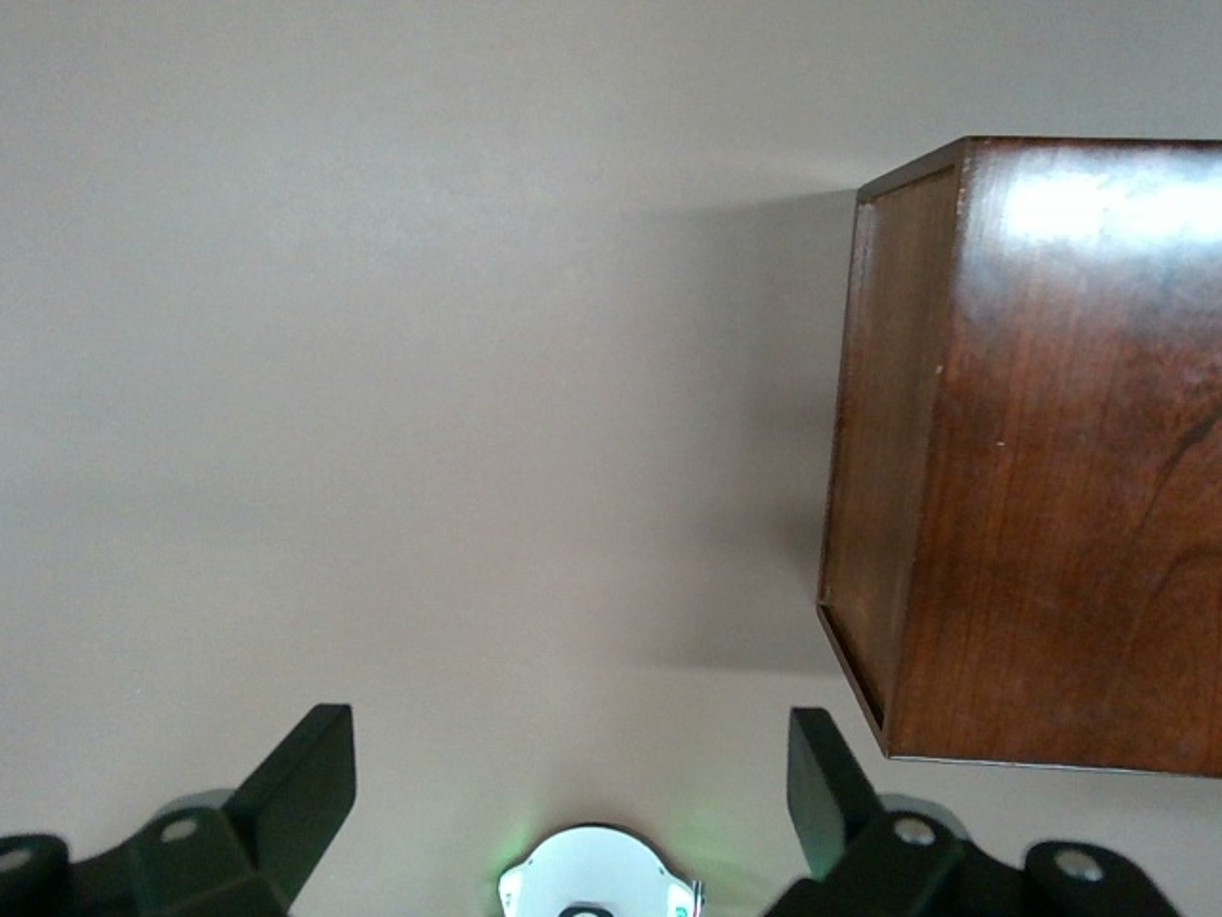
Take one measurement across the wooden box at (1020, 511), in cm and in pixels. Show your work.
True size ≈ 34.2 cm
Opposite edges: (1020, 138), (1020, 761)
Apparent size = 761 − 138 = 623 px
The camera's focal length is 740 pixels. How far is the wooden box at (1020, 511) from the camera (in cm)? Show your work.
Distance from the camera = focal length × true size ÷ apparent size = 740 × 34.2 ÷ 623 = 40.6 cm
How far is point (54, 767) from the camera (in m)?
0.729
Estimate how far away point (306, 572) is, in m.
0.664
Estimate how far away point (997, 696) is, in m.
0.422
